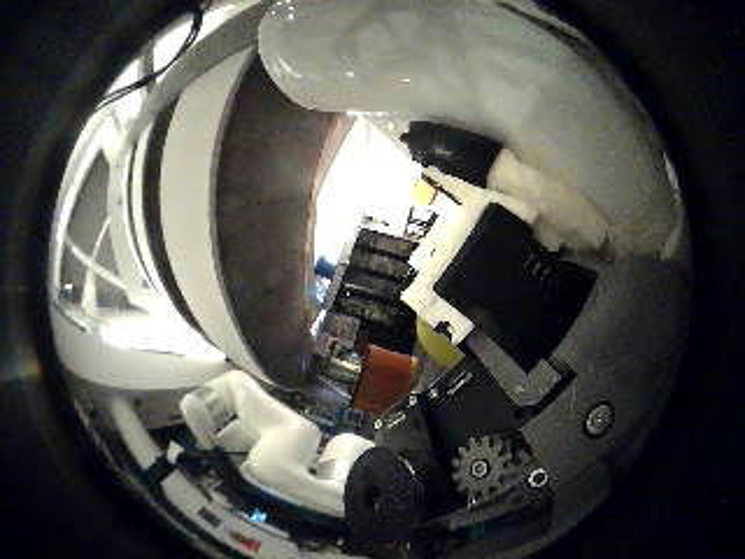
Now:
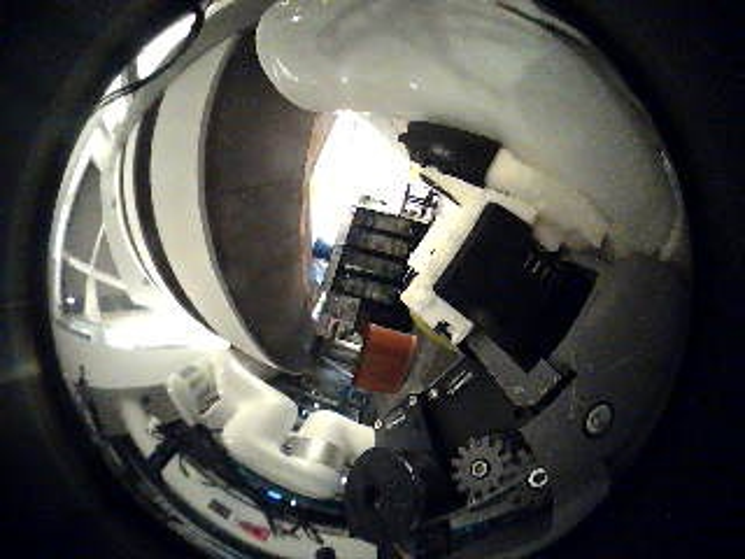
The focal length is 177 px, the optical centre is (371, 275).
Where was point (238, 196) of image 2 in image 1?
[247, 210]
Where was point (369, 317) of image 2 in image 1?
[368, 338]
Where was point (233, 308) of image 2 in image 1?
[234, 321]
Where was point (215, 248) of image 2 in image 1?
[220, 258]
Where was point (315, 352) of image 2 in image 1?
[312, 371]
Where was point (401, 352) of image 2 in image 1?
[399, 374]
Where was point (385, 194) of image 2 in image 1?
[387, 215]
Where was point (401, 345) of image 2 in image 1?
[400, 367]
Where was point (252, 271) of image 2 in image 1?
[255, 285]
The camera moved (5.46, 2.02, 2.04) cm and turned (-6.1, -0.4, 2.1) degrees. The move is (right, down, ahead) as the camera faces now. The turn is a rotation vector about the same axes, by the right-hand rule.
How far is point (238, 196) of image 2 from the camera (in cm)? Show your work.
In image 1: (247, 210)
Lens distortion: too large to triangulate
Estimated depth: about 133.7 cm
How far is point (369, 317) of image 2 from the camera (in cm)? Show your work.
In image 1: (368, 338)
Lens distortion: small
Without the rotation = (368, 338) rotated by (6.1, 0.4, -2.1) degrees = (371, 318)
Disparity in x = 371 - 369 = 2 px, too small to triangulate
Estimated depth: about 348.2 cm
